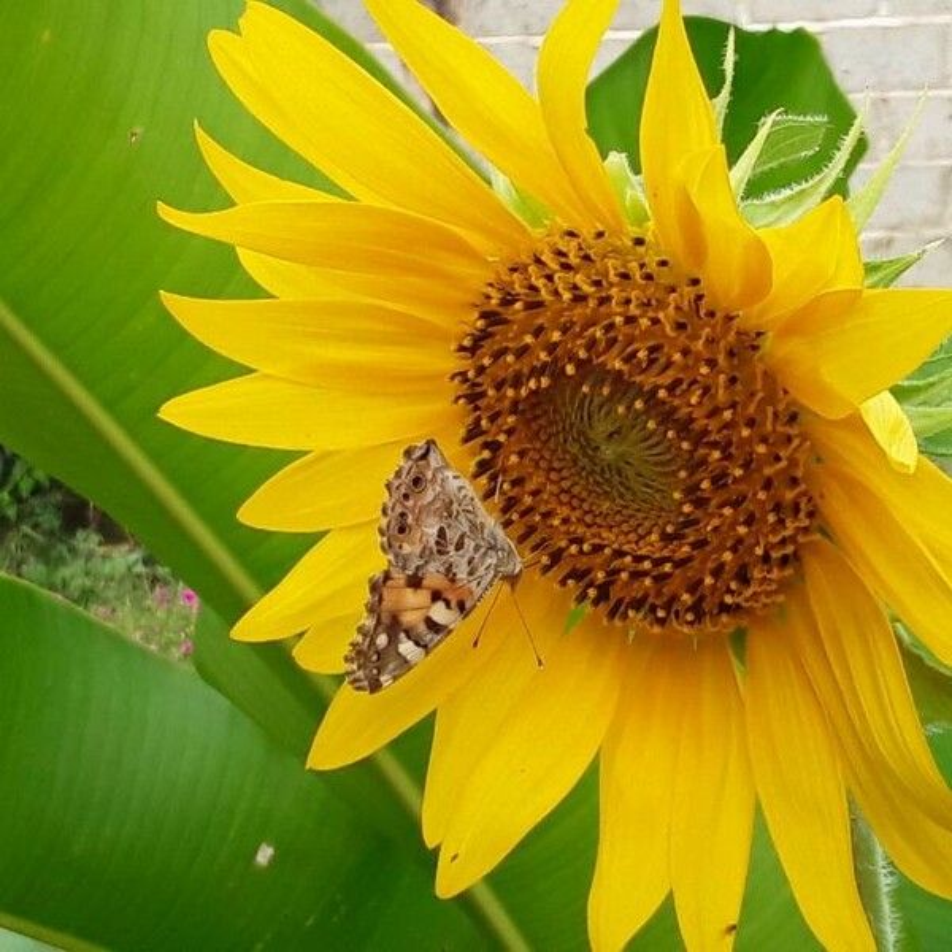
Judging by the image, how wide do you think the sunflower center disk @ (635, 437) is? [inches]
Maybe 2.8 in.

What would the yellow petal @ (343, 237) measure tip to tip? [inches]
2.1 in, roughly.

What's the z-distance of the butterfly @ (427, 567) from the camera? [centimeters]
Roughly 36.2 cm from the viewpoint.

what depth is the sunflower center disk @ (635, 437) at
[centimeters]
About 39.5 cm.

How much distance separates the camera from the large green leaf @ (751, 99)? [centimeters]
The camera is 47.8 cm from the large green leaf @ (751, 99).

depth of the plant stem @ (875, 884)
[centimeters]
37.4 cm from the camera.

